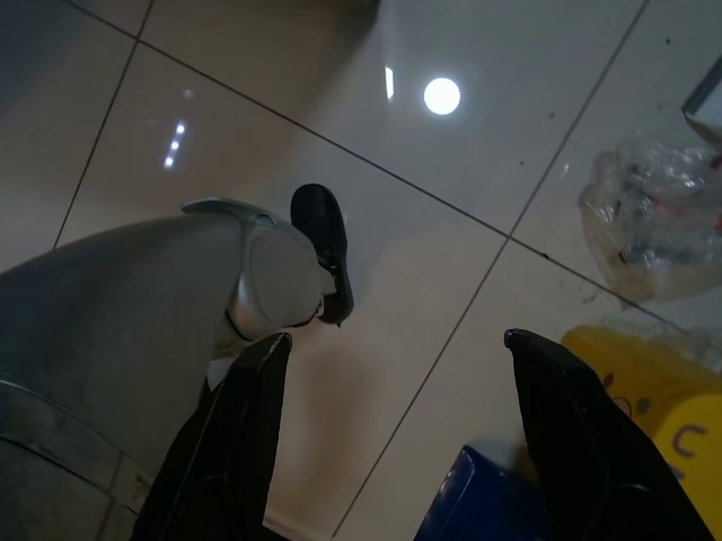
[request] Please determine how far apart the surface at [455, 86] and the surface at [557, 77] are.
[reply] Around 5.0 inches.
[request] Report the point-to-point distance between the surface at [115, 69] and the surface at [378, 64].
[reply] Roughly 14.4 inches in a straight line.
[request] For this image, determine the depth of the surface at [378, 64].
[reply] Close to 23.3 inches.
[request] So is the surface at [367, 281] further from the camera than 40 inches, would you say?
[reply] no
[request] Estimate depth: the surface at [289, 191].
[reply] Roughly 24.9 inches from the viewpoint.
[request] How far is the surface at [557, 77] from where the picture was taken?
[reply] Close to 22.7 inches.
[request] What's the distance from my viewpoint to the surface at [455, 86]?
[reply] About 23.3 inches from the camera.
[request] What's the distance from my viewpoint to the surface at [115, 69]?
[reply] It's about 25.0 inches away.
